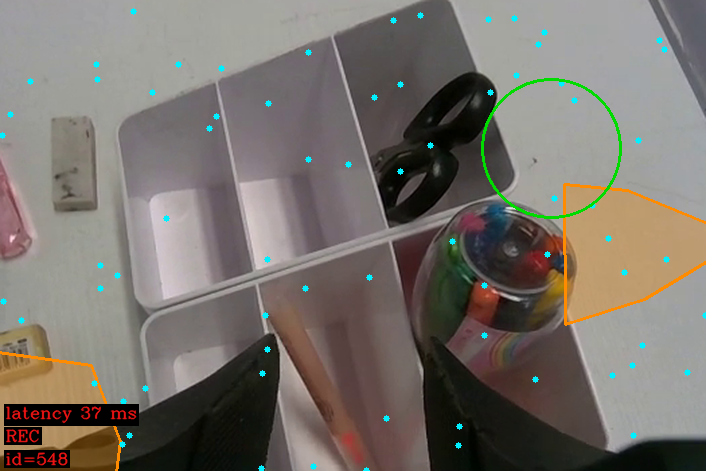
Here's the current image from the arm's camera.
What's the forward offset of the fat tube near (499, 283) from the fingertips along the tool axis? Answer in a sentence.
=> Along the gripper's pointing direction, the fat tube near (499, 283) lies ahead of the fingertips by 1.7 centimetres.
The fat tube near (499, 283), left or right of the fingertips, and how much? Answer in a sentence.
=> The lateral offset of the fat tube near (499, 283) from the gripper fingertips is 4.3 centimetres to the right.
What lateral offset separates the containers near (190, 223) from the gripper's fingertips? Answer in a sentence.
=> Compared with the fingertips, the containers near (190, 223) sit off to the side by 9.8 centimetres to the left.
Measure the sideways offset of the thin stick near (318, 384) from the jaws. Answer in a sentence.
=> To be in line with the thin stick near (318, 384), the fingertips should slide 1.6 centimetres to the left.
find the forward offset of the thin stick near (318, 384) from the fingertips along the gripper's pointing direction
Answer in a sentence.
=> For the fingertips to be even with the thin stick near (318, 384), the arm must advance 2.8 centimetres.
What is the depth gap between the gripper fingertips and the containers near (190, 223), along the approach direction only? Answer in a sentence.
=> Projected onto the approach axis, the distance from the fingertips to the containers near (190, 223) comes to 13.7 centimetres.
